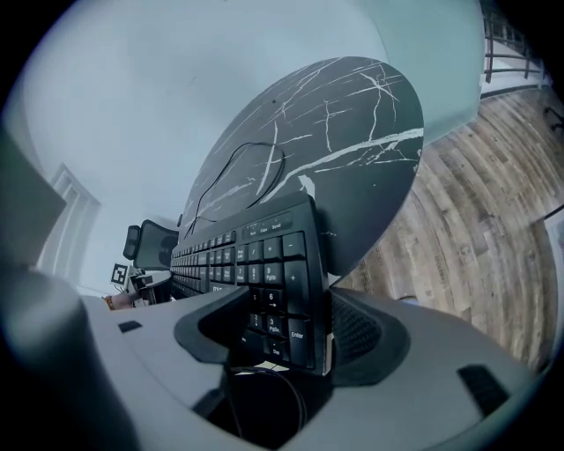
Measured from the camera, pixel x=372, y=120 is 0.105 metres away.
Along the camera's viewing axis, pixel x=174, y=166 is 0.734 metres out.
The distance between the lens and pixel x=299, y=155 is 0.156 metres.
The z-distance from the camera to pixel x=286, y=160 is 0.168 metres.
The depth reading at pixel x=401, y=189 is 0.077 metres.
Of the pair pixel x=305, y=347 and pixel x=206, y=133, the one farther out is pixel x=206, y=133.
